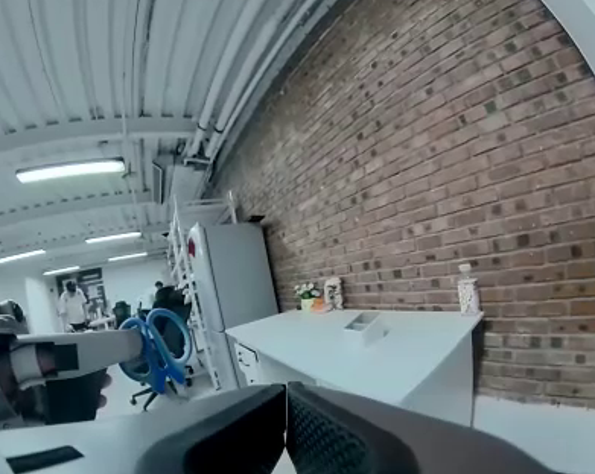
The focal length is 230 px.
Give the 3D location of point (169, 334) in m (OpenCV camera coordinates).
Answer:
(-1.342, 1.001, 2.055)

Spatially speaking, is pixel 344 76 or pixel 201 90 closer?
pixel 344 76

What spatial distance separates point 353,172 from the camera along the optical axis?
1189mm

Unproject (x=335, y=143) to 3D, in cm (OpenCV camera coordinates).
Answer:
(21.5, -53.1, 127.3)

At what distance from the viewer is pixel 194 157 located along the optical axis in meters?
2.595

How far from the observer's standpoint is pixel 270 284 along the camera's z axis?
6.197ft

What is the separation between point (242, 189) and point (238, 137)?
0.573 m

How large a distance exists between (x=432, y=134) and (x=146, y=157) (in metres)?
3.315

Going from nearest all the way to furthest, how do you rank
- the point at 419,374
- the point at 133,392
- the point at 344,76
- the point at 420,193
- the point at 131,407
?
the point at 419,374 → the point at 420,193 → the point at 344,76 → the point at 131,407 → the point at 133,392

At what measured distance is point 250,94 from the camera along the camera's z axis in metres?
1.773

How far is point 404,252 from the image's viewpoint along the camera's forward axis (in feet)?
3.231

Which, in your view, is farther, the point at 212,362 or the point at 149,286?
the point at 149,286

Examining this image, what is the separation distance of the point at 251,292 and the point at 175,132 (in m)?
1.917

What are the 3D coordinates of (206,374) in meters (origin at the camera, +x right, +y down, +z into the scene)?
(-1.087, 1.618, 2.301)

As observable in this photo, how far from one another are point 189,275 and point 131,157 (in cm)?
200.9

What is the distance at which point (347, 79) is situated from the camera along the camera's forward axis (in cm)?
114.3

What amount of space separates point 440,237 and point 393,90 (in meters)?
0.687

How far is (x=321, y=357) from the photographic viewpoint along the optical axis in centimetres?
64.7

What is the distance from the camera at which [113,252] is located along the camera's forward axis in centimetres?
407.4

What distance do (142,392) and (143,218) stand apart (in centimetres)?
355.8

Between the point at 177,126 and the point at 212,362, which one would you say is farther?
the point at 177,126

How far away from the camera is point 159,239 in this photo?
4.526 metres

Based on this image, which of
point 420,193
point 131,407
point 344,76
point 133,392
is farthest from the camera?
point 133,392
